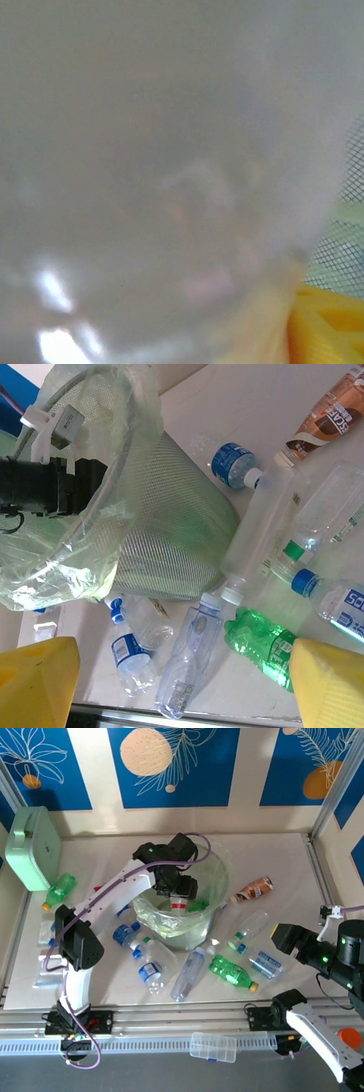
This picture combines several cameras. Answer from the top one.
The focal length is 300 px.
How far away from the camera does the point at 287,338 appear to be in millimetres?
75

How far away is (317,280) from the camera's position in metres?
0.317

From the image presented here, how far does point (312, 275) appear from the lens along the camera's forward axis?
0.315 metres

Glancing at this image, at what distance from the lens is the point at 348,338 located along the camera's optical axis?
0.060 m

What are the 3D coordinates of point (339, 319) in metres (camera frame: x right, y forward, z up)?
(0.037, 0.073, -0.033)

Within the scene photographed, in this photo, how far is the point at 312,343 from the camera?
64 mm

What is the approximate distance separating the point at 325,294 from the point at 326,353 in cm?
2.1

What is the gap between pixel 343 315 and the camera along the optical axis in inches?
2.87

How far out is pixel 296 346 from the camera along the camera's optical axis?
0.072 metres

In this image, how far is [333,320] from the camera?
0.073 meters

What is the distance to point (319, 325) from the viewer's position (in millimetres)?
65

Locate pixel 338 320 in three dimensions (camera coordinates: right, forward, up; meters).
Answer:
(0.037, 0.073, -0.033)

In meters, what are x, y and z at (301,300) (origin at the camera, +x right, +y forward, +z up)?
(0.030, 0.076, -0.030)
